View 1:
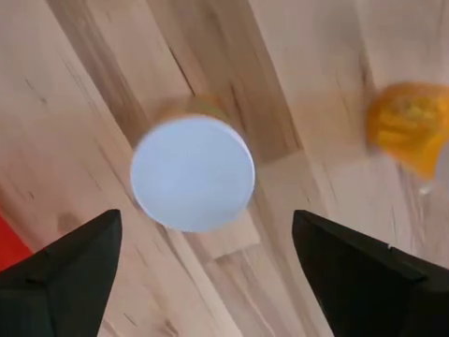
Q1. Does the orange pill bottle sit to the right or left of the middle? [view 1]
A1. Right.

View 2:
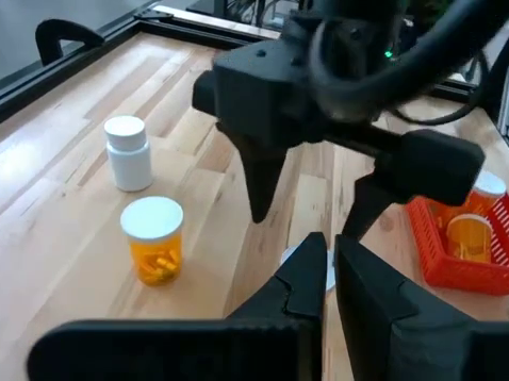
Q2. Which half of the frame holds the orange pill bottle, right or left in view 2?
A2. Left.

